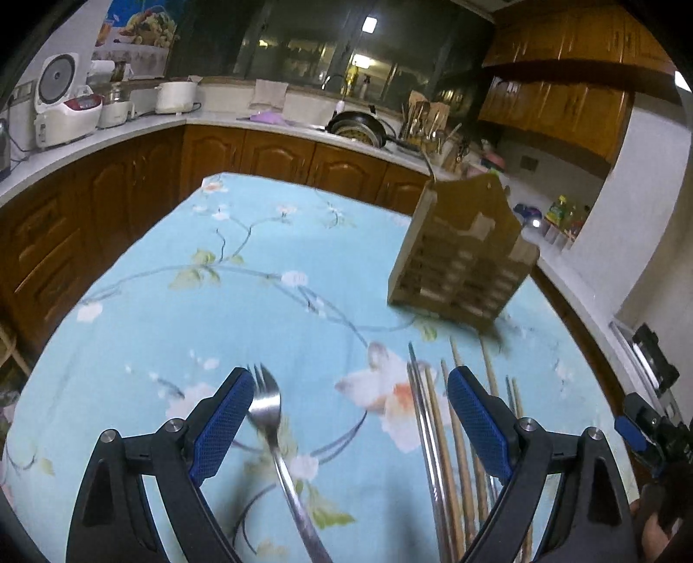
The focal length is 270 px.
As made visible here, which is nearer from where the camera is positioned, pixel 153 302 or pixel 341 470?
pixel 341 470

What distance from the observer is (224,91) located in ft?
4.48

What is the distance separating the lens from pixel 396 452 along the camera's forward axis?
19.3cm

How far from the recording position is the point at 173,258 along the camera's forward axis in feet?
0.93

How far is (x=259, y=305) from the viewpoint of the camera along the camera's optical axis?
27.5 cm

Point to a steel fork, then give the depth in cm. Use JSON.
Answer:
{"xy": [271, 422], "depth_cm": 18.7}

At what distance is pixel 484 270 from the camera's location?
283 mm

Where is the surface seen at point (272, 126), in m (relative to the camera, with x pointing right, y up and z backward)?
(-0.355, 0.835, -1.082)

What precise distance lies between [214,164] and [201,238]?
1.16 metres

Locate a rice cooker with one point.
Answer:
[61, 104]

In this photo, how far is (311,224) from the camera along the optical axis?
17.38 inches

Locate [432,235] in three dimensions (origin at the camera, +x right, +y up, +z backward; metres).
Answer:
(0.091, 0.067, -0.273)

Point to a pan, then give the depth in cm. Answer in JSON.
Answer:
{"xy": [355, 126], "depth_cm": 120.3}

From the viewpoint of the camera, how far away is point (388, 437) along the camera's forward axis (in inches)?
7.95

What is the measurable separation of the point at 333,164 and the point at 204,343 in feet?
3.98

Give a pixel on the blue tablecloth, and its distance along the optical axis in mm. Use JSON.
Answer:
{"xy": [208, 303], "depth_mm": 254}

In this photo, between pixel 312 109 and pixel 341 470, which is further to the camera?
pixel 312 109

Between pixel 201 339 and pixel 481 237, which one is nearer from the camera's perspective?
pixel 201 339

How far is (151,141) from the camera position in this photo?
84.3 cm

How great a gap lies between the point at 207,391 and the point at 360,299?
0.20 meters

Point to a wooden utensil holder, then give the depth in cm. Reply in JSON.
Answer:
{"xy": [466, 264], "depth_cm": 28.4}

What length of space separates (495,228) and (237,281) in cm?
31.7
